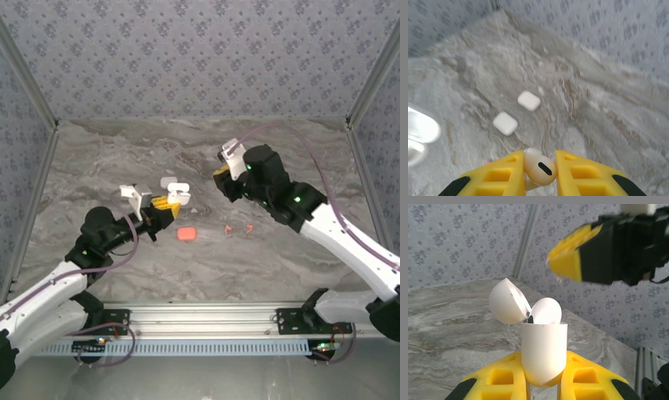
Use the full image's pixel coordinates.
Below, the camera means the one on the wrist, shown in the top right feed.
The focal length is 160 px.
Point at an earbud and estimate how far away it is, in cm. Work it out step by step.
Pixel: (539, 168)
Endpoints: (523, 157), (554, 180)
Span in the image = √((554 - 523)² + (180 - 157)²) = 39 px
Actual span ≈ 2.0 cm
Depth = focal length · actual span / span in the image = 160 · 2.0 / 39 = 8.2 cm
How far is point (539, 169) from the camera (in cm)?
8.2
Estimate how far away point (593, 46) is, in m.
0.579
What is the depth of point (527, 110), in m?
0.431
